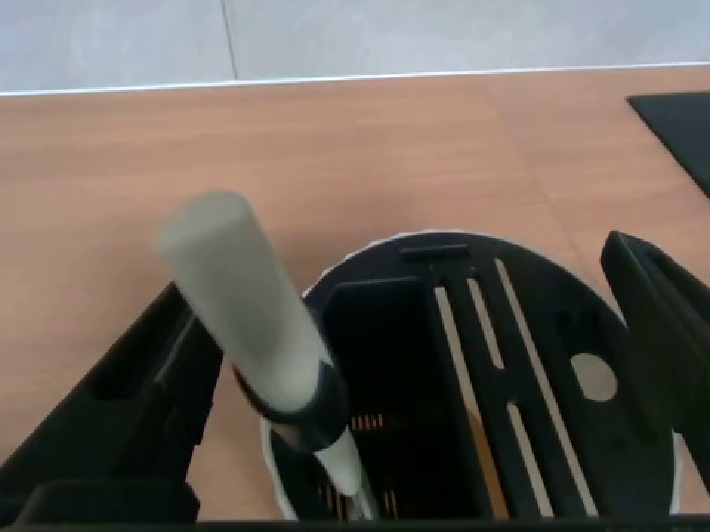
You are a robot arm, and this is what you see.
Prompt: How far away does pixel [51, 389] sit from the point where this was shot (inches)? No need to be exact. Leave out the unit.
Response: 14

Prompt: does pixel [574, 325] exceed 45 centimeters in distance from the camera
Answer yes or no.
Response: No.

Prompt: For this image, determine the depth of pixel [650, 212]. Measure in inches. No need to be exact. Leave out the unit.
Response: 20

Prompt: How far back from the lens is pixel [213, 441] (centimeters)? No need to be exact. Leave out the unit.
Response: 34

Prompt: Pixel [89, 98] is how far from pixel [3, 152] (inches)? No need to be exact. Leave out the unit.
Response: 4

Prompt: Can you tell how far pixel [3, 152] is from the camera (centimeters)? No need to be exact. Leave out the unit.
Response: 51

